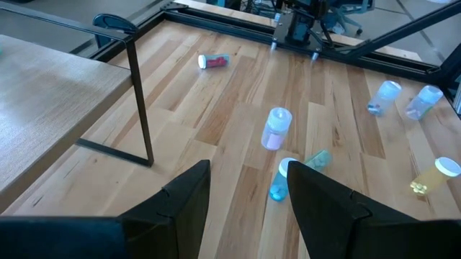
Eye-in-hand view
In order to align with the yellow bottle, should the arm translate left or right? right
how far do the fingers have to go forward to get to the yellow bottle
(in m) 0.166
